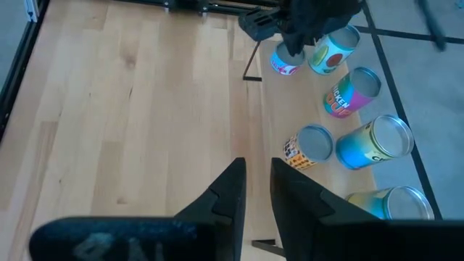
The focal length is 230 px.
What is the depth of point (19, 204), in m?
0.438
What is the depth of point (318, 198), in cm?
6.6
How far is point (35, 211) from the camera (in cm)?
43.9
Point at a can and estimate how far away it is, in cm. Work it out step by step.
Position in the image: (379, 142)
Edge pixels: (368, 123), (379, 161)
Span in pixels = sqrt((379 - 368)**2 + (161 - 123)**2) = 40 px
Real span ~ 6.1 cm
Distance = focal length * real span / span in pixels = 230 * 6.1 / 40 = 35.1 cm
